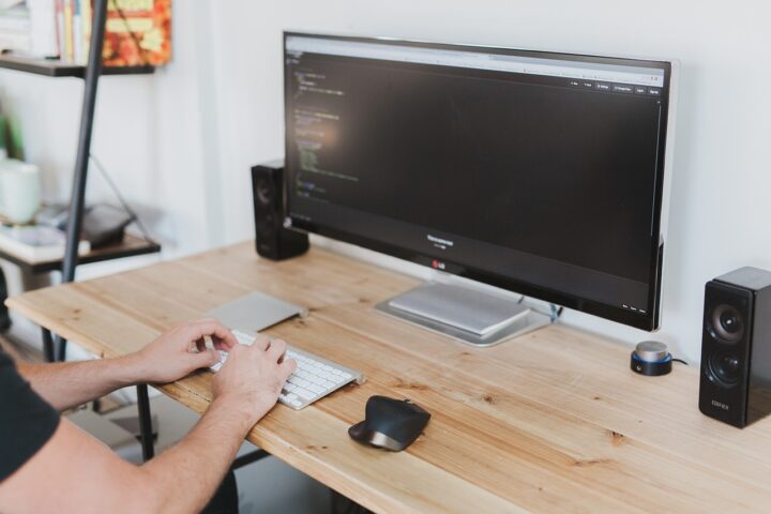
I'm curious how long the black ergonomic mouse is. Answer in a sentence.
The real-world length of the black ergonomic mouse comes to approximately 0.4 ft.
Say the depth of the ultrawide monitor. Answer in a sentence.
The distance from the camera to the ultrawide monitor is 8.1 ft.
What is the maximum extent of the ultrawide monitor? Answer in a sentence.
Based on the photo, the length of the ultrawide monitor is estimated at 2.2 ft.
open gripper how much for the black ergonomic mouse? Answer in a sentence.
The real width of the black ergonomic mouse is roughly 0.3 ft.
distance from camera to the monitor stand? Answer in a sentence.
The monitor stand appears at a camera distance of 8.5 ft.
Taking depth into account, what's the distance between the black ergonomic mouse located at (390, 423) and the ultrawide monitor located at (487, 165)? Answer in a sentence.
The distance separating the black ergonomic mouse located at (390, 423) and the ultrawide monitor located at (487, 165) is roughly 1.8 ft.
